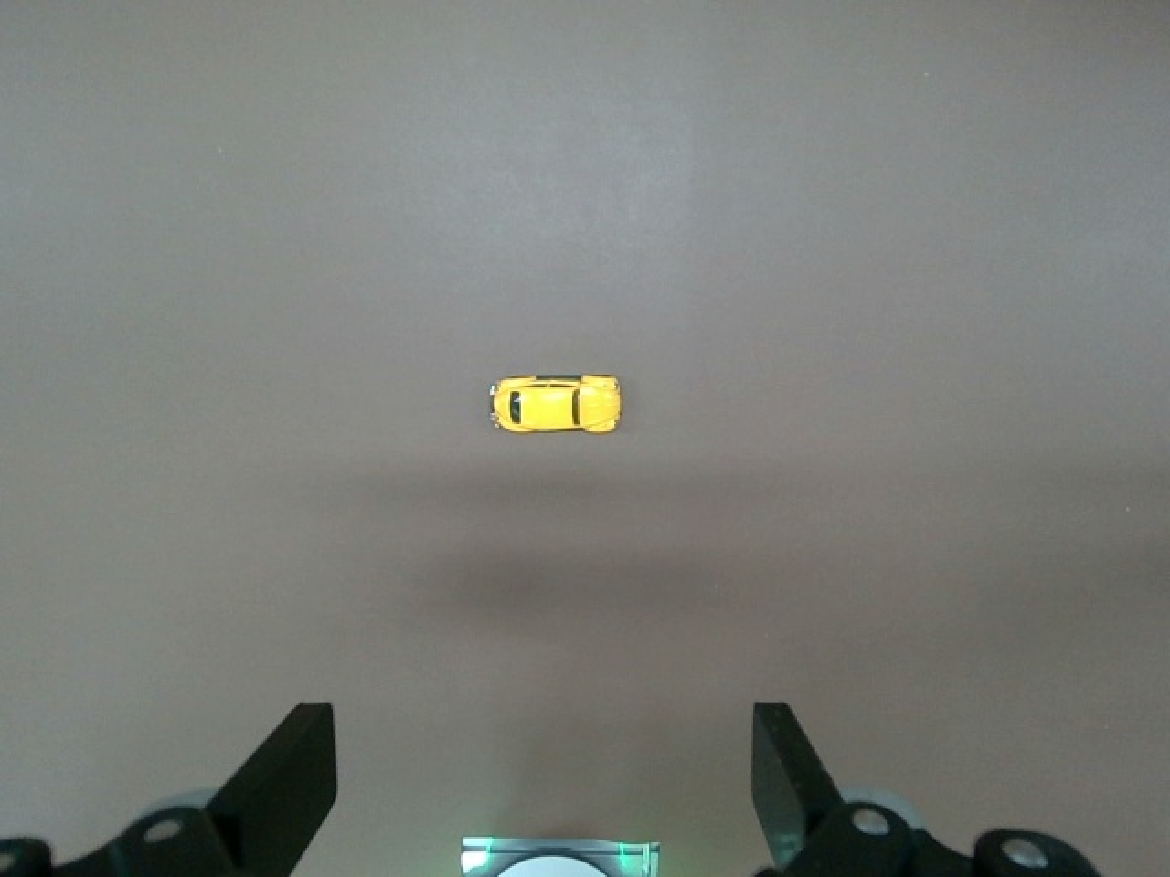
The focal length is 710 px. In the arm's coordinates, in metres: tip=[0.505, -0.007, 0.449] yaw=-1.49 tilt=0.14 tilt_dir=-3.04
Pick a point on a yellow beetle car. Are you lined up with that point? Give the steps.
Yellow beetle car: at (538, 402)
Going straight down, the gripper lands at: (575, 403)
Error right in the image ≈ -0.030 m
Error up in the image ≈ 0.000 m
Image right, in the arm's axes = (cos(yaw), sin(yaw)) = (cos(-1.49), sin(-1.49)) = (0.081, -0.997)
Image up, in the arm's axes = (-sin(yaw), cos(yaw)) = (0.997, 0.081)
Move = error right × image right + error up × image up = -0.030 × (0.081, -0.997) + 0.000 × (0.997, 0.081) = (-0.002, 0.030) m
Target = tip + move = (0.505, -0.007) + (-0.002, 0.030) = (0.503, 0.023) m
Distance to move = √((-0.002)² + 0.030²) = 0.030 m
Lined up (within 0.02 m)? 0.030 ≥ 0.02, so no
